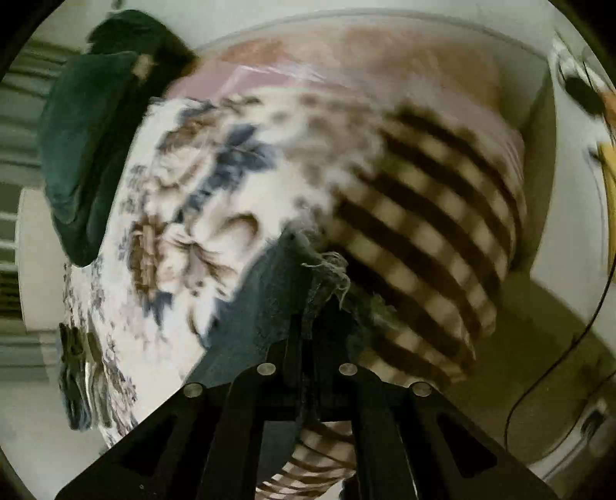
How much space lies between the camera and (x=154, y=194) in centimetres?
30.0

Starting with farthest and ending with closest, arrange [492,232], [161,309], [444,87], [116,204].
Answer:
[116,204], [161,309], [444,87], [492,232]

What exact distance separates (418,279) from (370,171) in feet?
0.285

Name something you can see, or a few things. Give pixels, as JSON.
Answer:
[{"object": "pants", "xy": [262, 292]}, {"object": "floor", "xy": [539, 365]}, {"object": "dark green pillow", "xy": [81, 146]}]

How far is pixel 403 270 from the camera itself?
0.480 feet

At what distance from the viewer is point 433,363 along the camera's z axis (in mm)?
135

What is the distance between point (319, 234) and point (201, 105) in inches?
12.27

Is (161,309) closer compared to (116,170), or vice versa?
(161,309)

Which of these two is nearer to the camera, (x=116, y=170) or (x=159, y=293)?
(x=159, y=293)

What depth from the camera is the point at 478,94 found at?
0.141 metres

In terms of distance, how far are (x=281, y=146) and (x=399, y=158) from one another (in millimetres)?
111

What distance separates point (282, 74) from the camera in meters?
0.237

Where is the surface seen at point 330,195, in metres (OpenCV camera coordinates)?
(0.015, -0.048, 0.176)

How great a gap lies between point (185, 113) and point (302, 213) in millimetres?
318

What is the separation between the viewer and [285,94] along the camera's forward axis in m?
0.224

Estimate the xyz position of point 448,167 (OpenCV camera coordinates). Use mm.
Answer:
(101, -66, 142)

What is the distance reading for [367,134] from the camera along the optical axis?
17.4 centimetres

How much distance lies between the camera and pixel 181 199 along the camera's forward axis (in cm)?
25.9
